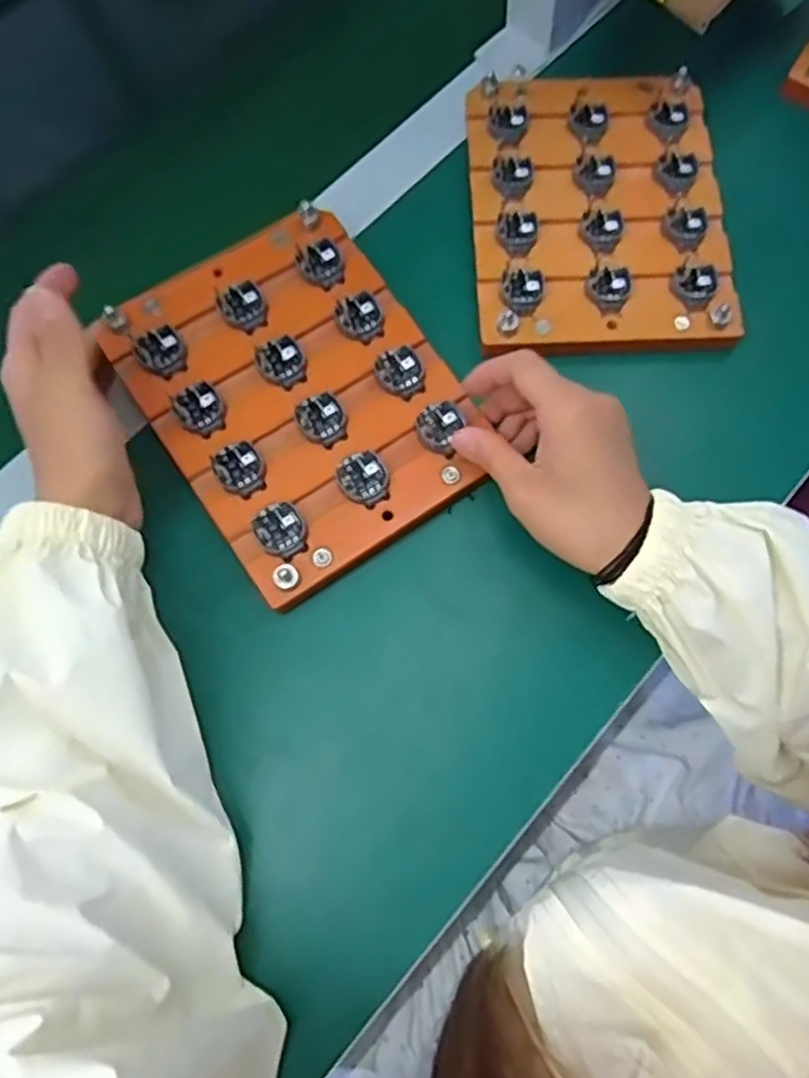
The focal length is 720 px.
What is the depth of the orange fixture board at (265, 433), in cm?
39.1
